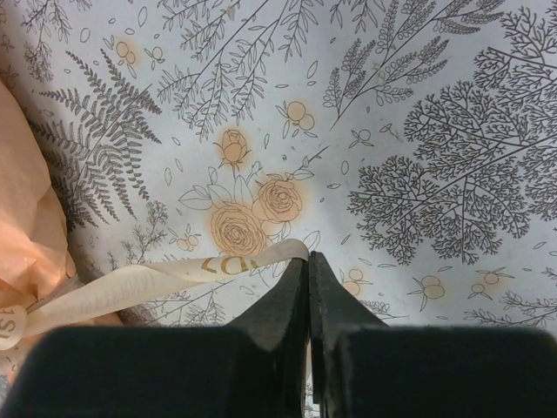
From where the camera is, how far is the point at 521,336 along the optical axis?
3.1cm

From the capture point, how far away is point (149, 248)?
0.283 m

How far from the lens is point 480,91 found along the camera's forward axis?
0.151 meters

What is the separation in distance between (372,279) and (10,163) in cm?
23.1

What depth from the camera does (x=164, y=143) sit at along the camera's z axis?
236mm

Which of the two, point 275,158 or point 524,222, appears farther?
point 275,158

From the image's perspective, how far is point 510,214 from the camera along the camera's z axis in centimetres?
16.5

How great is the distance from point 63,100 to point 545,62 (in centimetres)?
27.1

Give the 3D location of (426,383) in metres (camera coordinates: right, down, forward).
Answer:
(0.012, 0.014, 0.029)

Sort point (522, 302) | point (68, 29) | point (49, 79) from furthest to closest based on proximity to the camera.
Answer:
point (49, 79)
point (68, 29)
point (522, 302)

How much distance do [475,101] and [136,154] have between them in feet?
0.655

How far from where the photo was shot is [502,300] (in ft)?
0.599

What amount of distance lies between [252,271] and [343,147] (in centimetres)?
10.7

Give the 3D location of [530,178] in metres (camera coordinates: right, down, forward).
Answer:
(0.110, -0.014, 0.155)

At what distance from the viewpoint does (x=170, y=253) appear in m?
0.276

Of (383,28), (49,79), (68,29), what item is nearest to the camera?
(383,28)

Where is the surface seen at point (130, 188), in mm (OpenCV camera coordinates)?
(-99, -14, 265)

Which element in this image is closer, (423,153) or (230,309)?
(423,153)

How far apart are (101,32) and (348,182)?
0.537ft

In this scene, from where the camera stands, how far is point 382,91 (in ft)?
0.552

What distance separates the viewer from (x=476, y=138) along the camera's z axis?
159 millimetres

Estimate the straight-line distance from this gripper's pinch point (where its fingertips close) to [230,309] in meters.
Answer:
0.143

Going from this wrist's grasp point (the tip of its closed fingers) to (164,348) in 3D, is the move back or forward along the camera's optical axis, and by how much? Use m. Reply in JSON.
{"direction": "back", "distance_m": 0.115}

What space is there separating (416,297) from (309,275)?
115 millimetres

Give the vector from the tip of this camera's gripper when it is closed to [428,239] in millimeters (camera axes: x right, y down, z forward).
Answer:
(65, -4, 39)

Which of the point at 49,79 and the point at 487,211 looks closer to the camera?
the point at 487,211

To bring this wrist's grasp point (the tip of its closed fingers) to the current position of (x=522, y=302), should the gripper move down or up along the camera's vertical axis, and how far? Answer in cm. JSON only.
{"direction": "down", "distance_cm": 2.7}
